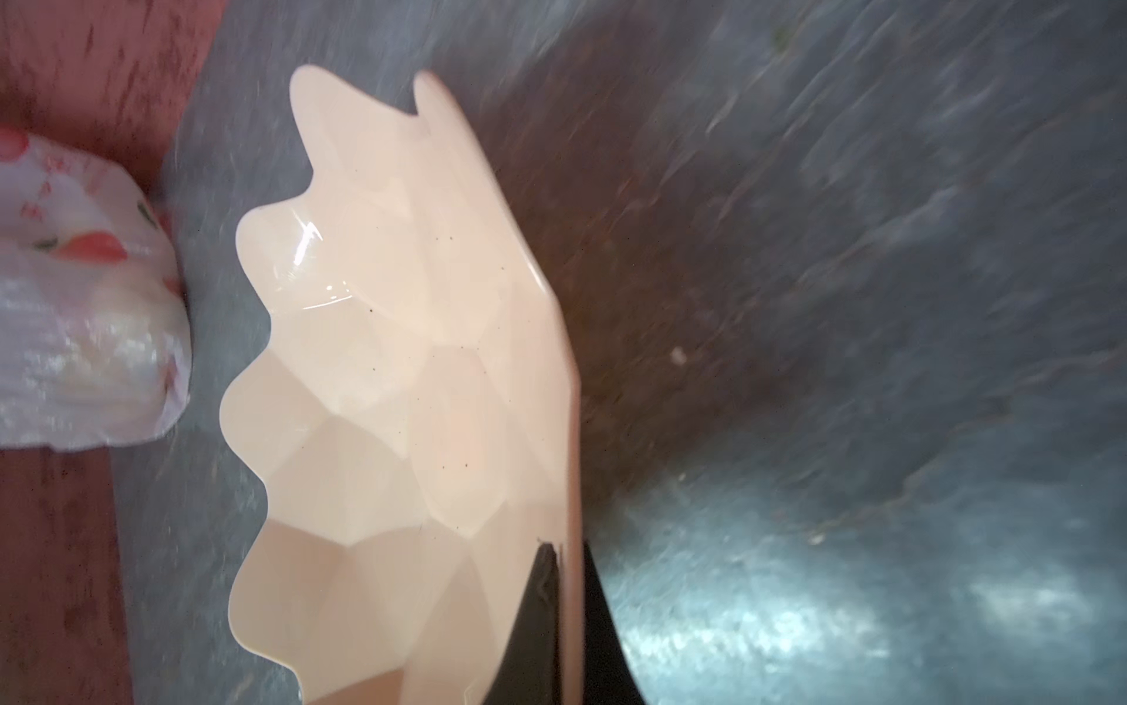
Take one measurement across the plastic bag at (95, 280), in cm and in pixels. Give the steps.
Physical size ≈ 27.6 cm
Edges: (95, 157), (95, 445)
Size in the image = 445 − 157 = 288 px
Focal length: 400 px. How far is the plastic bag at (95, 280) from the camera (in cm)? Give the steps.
Depth = focal length × physical size / size in the image = 400 × 27.6 / 288 = 38.3 cm
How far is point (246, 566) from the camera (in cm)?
19.1
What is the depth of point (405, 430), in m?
0.202
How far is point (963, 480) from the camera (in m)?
0.102
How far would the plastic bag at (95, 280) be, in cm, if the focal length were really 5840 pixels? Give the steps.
Depth = focal length × physical size / size in the image = 5840 × 27.6 / 288 = 559.7 cm
